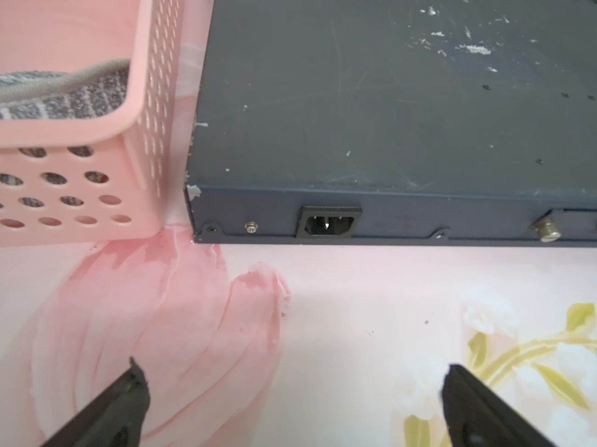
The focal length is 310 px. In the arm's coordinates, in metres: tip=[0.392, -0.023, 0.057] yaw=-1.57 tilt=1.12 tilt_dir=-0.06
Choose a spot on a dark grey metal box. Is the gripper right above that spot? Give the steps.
Dark grey metal box: at (458, 111)
Going straight down, the gripper lands at: (281, 405)
Error right in the picture ≈ 0.106 m
Error up in the picture ≈ 0.152 m
Picture right, in the arm's axes = (cos(yaw), sin(yaw)) = (cos(-1.57), sin(-1.57)) = (0.001, -1.000)
Picture up, in the arm's axes = (-sin(yaw), cos(yaw)) = (1.000, 0.001)
Move = error right × picture right + error up × picture up = 0.106 × (0.001, -1.000) + 0.152 × (1.000, 0.001) = (0.152, -0.106) m
Target = tip + move = (0.392, -0.023) + (0.152, -0.106) = (0.544, -0.129) m
Length of the move = √(0.152² + (-0.106)²) = 0.185 m
Lined up (within 0.02 m)? 0.185 ≥ 0.02, so no
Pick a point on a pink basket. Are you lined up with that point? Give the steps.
Pink basket: at (18, 5)
Going straight down, the gripper lands at: (281, 405)
Error right in the picture ≈ -0.237 m
Error up in the picture ≈ 0.272 m
Picture right, in the arm's axes = (cos(yaw), sin(yaw)) = (cos(-1.57), sin(-1.57)) = (0.001, -1.000)
Picture up, in the arm's axes = (-sin(yaw), cos(yaw)) = (1.000, 0.001)
Move = error right × picture right + error up × picture up = -0.237 × (0.001, -1.000) + 0.272 × (1.000, 0.001) = (0.272, 0.237) m
Target = tip + move = (0.392, -0.023) + (0.272, 0.237) = (0.664, 0.214) m
Length of the move = √(0.272² + 0.237²) = 0.361 m
Lined up (within 0.02 m)? 0.361 ≥ 0.02, so no
